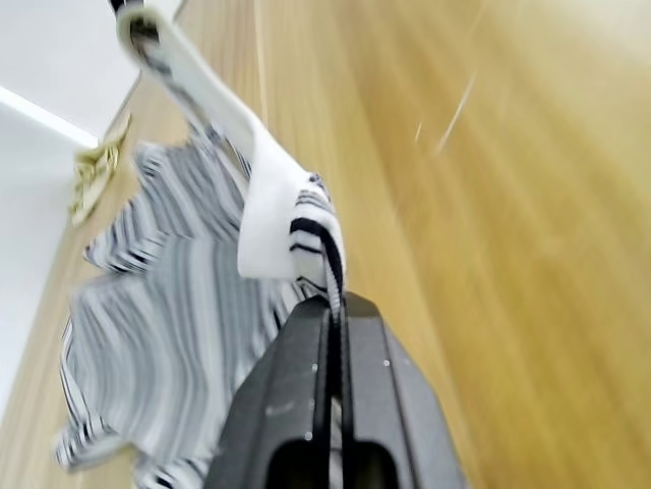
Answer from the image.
| closer to camera (the point at <254, 377> vs the point at <629, 416>) | point at <254, 377> |
| closer to camera (the point at <364, 329> vs the point at <595, 249>) | point at <364, 329> |
| distance from camera to the point at <252, 235> (millimeters) | 100 |
| the point at <573, 419> distance to camera (millimeters) | 97 |
| the point at <256, 132> depth (millimeters) | 108 |
